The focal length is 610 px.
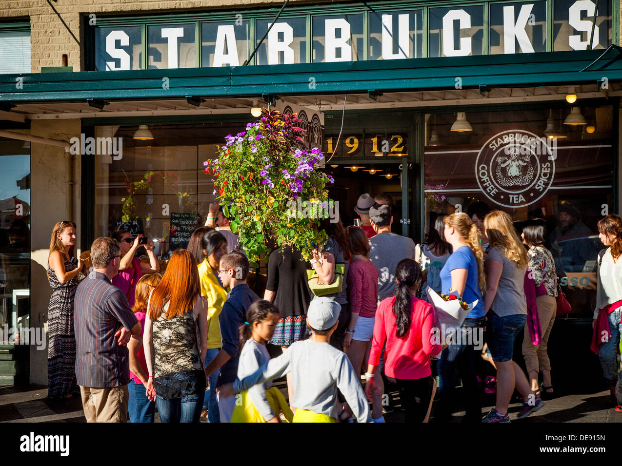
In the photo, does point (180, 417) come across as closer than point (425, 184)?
Yes

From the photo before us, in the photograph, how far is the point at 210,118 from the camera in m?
8.32

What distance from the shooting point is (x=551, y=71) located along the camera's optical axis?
5.85 m

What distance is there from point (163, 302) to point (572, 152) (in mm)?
5465

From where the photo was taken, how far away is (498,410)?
18.9 feet

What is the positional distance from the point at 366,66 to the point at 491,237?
2163 mm

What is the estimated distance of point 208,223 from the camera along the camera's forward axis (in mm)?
7320

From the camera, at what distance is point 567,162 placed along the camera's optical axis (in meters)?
7.53

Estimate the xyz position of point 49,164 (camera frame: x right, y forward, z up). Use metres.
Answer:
(-3.59, 8.35, 0.94)

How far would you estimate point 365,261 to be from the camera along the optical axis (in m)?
5.91

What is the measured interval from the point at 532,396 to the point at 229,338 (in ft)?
10.8

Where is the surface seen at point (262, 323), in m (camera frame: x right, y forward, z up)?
(-0.33, 4.15, -0.62)

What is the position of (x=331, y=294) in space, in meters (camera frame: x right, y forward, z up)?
(0.19, 5.62, -0.57)

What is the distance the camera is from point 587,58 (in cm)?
580

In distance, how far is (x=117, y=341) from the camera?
488cm

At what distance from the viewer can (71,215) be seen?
8.45 metres

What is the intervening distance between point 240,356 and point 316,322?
0.62 metres

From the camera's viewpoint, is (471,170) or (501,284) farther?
(471,170)

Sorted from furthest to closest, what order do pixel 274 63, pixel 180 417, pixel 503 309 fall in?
pixel 274 63, pixel 503 309, pixel 180 417

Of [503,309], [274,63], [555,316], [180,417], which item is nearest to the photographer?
[180,417]

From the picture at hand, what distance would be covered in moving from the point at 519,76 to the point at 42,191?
629 centimetres

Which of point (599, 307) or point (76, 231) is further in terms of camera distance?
point (76, 231)

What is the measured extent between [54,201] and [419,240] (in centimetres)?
500
